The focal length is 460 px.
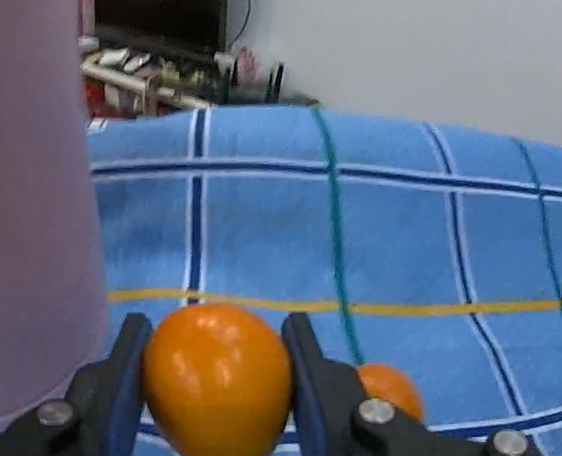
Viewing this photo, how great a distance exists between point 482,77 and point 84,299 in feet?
4.422

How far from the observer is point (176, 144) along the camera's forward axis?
25.4cm

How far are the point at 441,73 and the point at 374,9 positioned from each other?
29.3 centimetres

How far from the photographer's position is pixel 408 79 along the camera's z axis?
135.5cm

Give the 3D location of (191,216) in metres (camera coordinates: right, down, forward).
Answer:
(-0.049, -0.006, 0.245)

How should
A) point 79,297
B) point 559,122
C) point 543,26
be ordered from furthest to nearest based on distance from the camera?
point 559,122
point 543,26
point 79,297

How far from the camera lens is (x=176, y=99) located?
4.555 feet

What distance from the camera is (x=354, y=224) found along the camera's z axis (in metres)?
0.252

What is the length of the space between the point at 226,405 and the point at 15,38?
103 mm

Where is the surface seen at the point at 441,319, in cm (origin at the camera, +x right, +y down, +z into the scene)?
(8.8, 4.9, 23.3)

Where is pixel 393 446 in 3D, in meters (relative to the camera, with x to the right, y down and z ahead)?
(0.021, 0.038, 0.071)

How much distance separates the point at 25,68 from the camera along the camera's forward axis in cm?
10.3

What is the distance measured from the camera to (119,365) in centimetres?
9.0

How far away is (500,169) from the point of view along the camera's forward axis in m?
0.286

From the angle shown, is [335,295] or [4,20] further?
[335,295]

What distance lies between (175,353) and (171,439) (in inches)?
0.83

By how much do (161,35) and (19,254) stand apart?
1.773 m

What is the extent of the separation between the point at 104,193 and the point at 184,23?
1560mm

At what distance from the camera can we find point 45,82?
0.369 ft

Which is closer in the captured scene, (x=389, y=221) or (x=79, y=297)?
(x=79, y=297)

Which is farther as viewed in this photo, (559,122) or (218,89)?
(218,89)

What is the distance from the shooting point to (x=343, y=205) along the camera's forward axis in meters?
0.254

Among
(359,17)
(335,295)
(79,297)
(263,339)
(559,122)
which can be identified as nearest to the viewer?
(263,339)
